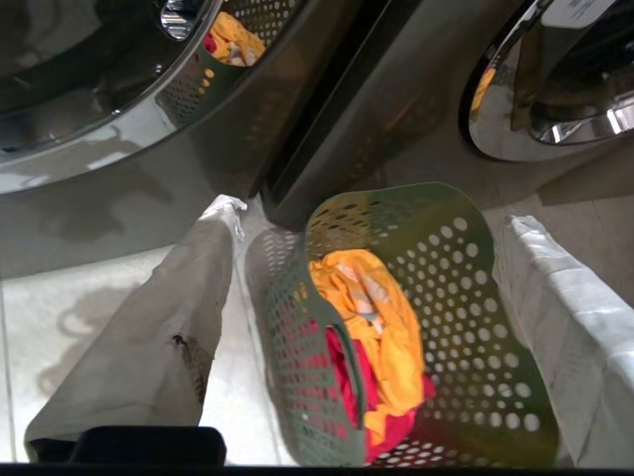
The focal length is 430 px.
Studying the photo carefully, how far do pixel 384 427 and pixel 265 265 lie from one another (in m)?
0.314

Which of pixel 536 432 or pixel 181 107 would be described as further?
pixel 536 432

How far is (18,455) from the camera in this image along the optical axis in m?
0.555

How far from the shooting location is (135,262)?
68.1 centimetres

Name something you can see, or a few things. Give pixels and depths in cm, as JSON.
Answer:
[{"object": "basket", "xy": [470, 318], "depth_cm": 58.6}]

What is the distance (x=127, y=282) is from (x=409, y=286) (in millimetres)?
441

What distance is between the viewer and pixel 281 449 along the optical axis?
0.661 metres

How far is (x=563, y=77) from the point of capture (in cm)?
45.6

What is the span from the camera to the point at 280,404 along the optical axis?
674mm

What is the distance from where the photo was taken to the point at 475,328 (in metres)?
0.580

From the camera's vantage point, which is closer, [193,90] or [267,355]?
[193,90]

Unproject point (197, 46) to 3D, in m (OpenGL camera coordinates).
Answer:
(-0.083, 0.132, -0.300)

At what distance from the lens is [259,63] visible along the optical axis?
1.129 ft

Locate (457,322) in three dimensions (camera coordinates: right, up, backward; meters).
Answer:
(0.201, -0.120, -0.606)

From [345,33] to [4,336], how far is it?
59.0cm

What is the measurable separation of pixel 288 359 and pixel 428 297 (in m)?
0.235

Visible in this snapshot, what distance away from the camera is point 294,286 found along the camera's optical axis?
49.1 centimetres
